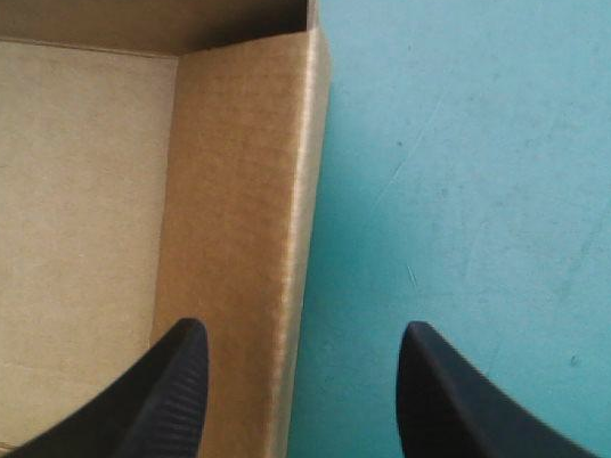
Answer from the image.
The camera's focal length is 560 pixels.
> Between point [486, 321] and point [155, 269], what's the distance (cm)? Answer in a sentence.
Taking depth into account, point [486, 321] and point [155, 269] are 14.5 cm apart.
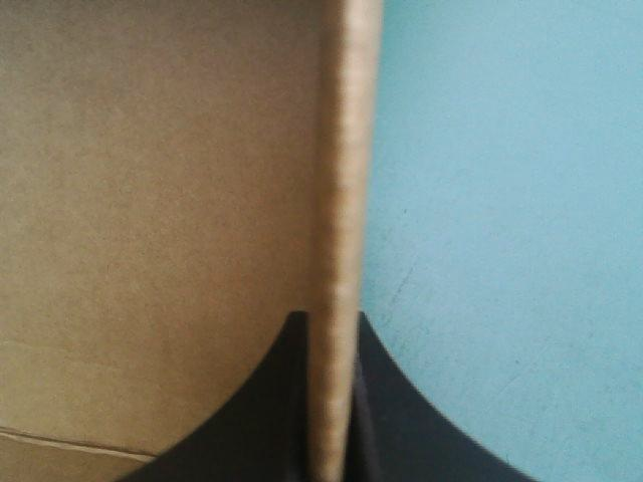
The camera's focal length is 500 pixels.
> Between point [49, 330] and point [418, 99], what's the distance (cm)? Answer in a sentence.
Taking depth into account, point [49, 330] and point [418, 99] are 25.9 cm apart.
